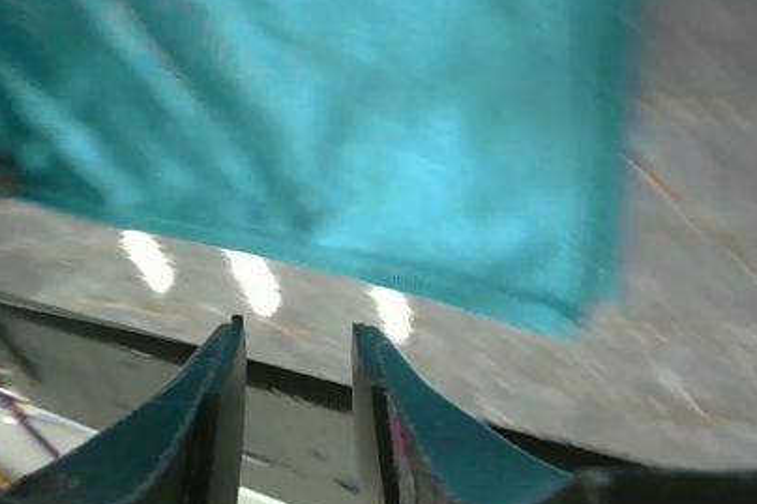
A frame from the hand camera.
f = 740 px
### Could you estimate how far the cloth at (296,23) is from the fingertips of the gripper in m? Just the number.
0.079

